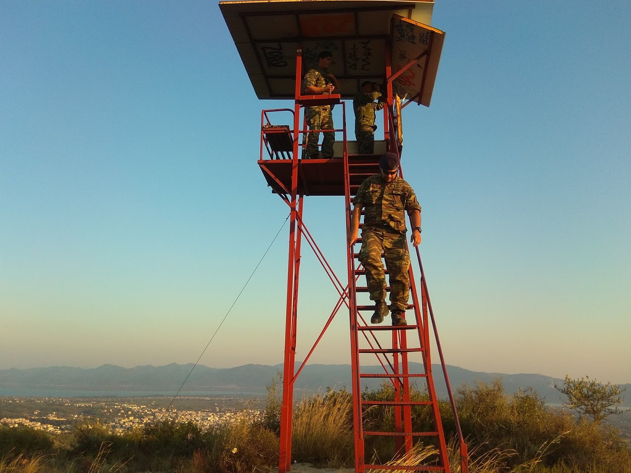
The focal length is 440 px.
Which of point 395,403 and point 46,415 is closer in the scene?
point 395,403

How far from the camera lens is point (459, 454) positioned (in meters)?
8.84

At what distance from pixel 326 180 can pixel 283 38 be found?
139 inches

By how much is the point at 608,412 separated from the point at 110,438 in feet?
48.7

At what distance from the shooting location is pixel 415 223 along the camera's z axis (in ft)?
24.5

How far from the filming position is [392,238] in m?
7.50

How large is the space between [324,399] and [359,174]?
7.16 meters

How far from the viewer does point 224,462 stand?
29.3ft

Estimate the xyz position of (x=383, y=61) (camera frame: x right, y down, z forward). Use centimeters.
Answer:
(171, -448, 1134)

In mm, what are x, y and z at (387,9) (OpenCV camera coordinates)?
(1541, -4906, 9601)

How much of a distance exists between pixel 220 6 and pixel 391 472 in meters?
9.53

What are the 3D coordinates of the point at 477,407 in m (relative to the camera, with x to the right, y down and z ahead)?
(4.49, 4.74, 12.55)

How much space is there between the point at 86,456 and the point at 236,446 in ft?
16.7

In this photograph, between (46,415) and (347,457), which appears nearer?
(347,457)

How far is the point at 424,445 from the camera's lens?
33.1 feet

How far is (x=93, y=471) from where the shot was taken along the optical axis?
9.64 m

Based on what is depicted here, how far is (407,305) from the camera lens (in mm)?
7214

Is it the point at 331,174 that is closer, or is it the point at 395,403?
the point at 395,403

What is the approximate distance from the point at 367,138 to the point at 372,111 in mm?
830

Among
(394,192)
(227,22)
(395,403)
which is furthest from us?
(227,22)

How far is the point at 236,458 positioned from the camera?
907 cm

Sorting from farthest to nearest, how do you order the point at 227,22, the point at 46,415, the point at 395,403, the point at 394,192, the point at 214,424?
1. the point at 46,415
2. the point at 214,424
3. the point at 227,22
4. the point at 394,192
5. the point at 395,403

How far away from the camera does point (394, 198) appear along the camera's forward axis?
7608 millimetres
